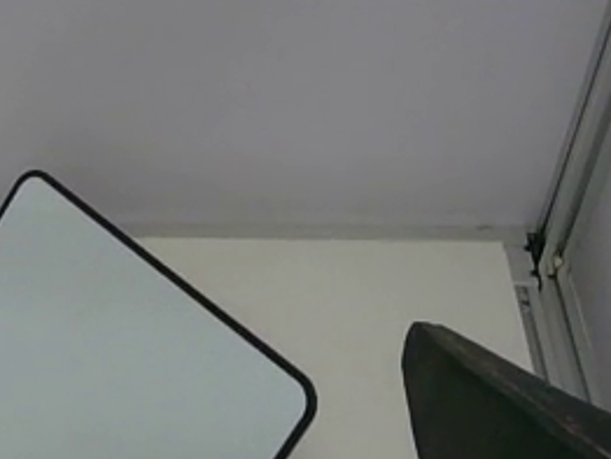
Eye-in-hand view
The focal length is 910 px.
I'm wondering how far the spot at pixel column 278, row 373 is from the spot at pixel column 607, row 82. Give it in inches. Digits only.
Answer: 14.4
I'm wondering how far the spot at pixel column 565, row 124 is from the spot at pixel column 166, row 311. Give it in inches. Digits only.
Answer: 15.1
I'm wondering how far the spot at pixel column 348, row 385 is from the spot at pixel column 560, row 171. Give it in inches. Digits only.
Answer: 10.5
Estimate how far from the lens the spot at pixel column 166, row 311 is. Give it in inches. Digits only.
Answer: 24.1
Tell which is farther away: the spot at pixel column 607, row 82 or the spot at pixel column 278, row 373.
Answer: spot at pixel column 607, row 82
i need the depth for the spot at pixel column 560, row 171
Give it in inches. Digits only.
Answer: 32.5
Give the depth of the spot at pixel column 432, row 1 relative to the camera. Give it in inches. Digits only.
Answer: 27.9
